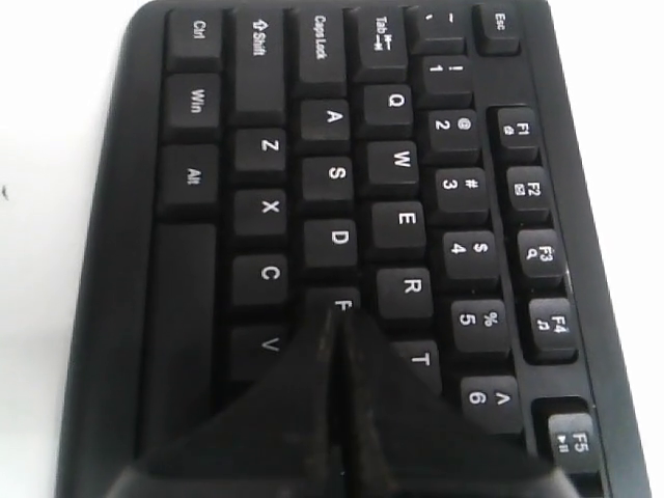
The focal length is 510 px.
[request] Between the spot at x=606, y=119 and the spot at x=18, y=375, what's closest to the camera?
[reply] the spot at x=18, y=375
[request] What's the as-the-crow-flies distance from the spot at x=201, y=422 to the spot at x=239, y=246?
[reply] 45 mm
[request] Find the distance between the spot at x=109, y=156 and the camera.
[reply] 150 mm
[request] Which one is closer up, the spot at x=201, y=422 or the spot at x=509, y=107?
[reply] the spot at x=201, y=422
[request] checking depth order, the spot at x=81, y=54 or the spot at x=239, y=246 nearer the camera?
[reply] the spot at x=239, y=246
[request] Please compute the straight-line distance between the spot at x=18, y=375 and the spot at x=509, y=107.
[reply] 161 mm
